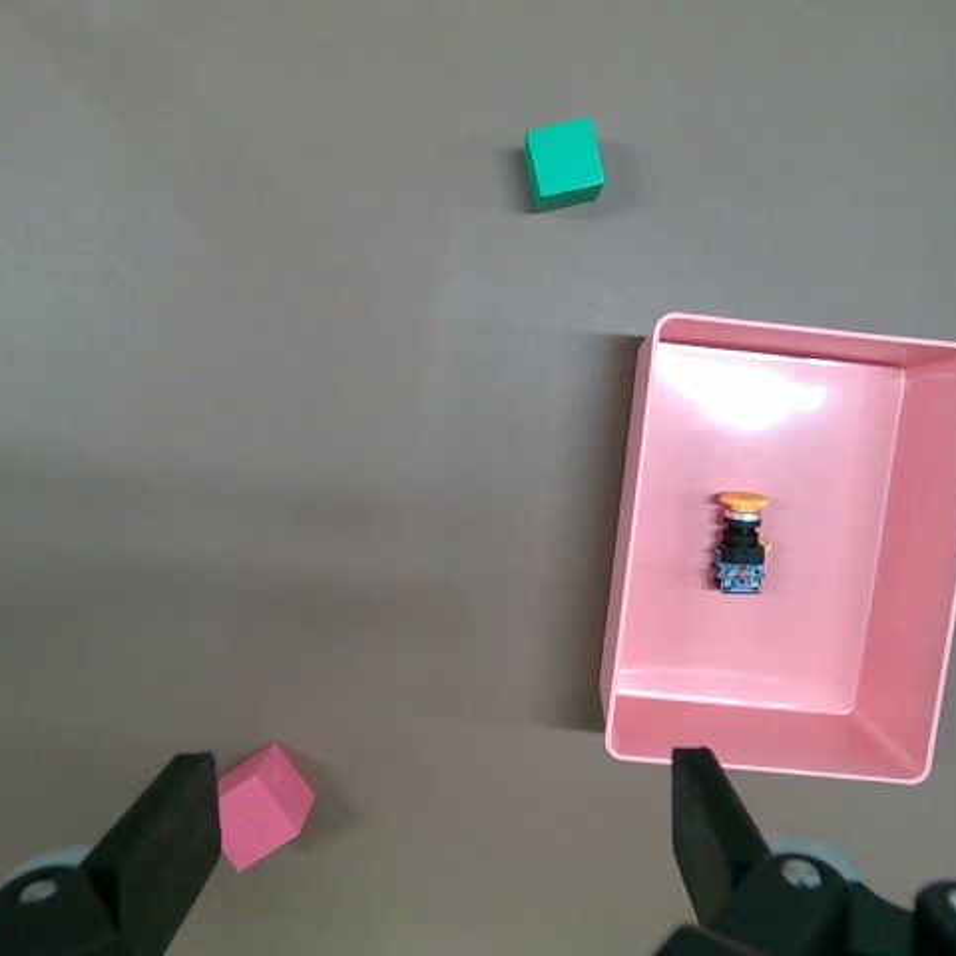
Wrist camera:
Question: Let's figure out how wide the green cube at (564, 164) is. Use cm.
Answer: 5.2 centimeters.

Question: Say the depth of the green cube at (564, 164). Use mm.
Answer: 562 millimeters.

